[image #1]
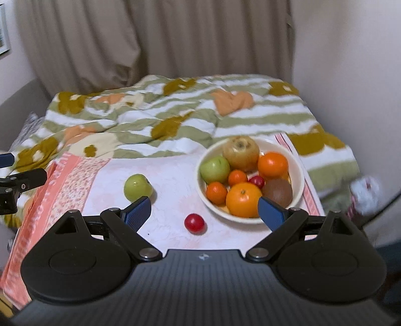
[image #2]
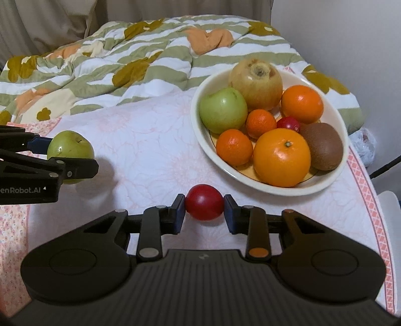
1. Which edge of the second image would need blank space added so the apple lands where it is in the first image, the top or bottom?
top
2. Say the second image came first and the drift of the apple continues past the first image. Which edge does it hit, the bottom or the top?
the bottom
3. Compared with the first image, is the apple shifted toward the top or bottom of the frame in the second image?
top
